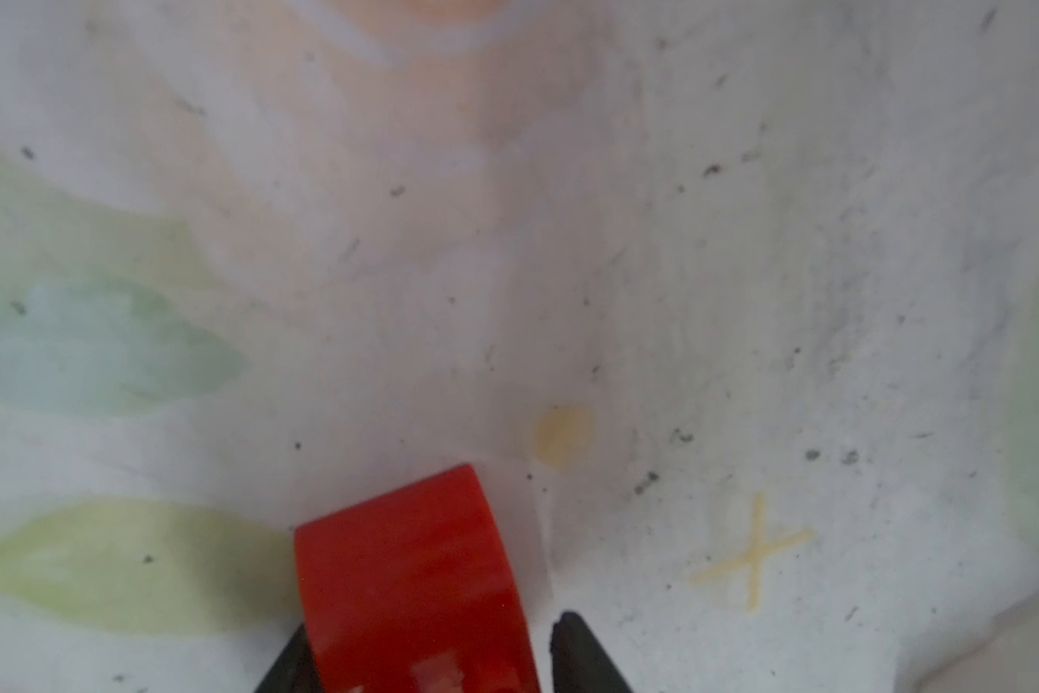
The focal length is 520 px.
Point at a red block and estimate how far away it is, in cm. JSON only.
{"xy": [413, 611], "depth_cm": 7.7}
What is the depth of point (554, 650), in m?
0.095
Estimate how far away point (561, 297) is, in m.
0.085
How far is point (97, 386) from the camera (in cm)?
7.2
